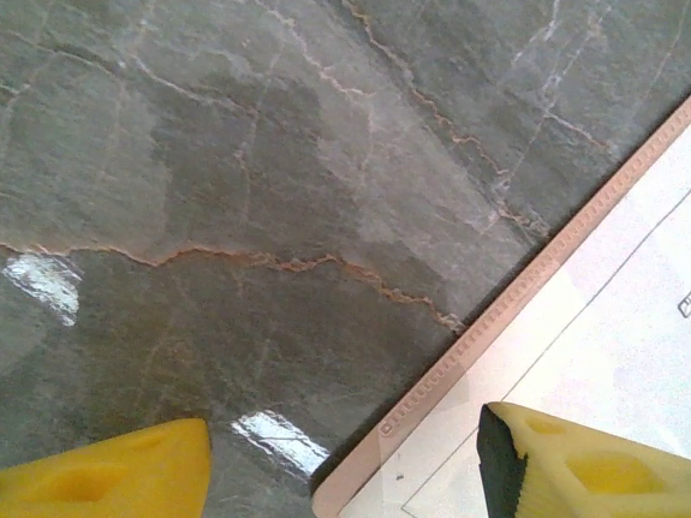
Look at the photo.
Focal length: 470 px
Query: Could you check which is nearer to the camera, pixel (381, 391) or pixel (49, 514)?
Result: pixel (49, 514)
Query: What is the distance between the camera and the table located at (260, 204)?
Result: 8.9 cm
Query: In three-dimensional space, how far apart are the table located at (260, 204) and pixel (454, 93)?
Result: 4.3 cm
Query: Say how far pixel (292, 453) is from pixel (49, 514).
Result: 5.3 cm
